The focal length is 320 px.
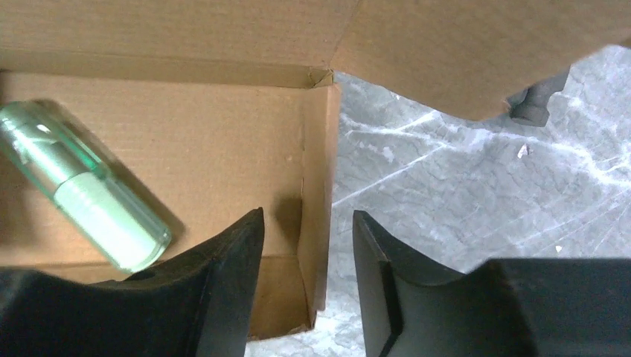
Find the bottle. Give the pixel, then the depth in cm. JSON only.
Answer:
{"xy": [82, 193], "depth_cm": 13.5}

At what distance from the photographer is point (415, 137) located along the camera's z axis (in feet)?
0.58

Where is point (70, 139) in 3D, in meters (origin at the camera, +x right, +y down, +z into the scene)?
(-0.108, -0.016, 0.138)

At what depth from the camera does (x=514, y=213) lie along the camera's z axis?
20.1 centimetres

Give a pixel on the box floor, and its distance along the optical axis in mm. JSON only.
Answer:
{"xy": [208, 149], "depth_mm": 157}

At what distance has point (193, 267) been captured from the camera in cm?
8.0

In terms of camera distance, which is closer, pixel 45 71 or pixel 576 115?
pixel 45 71

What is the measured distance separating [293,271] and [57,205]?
0.11m

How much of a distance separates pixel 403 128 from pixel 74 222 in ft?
0.53

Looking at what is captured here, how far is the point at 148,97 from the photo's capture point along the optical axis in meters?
0.15

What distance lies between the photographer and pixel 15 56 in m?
0.12

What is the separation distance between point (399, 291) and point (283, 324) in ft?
0.29

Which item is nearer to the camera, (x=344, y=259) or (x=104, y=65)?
(x=104, y=65)

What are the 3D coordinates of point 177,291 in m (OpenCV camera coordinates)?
(-0.027, 0.021, 0.060)

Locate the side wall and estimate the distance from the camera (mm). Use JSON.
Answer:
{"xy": [320, 185], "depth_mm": 134}

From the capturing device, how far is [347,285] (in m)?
0.19

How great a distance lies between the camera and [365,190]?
0.582ft

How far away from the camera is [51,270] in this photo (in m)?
0.15

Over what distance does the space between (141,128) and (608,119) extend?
0.875 feet

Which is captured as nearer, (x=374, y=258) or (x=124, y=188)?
(x=374, y=258)
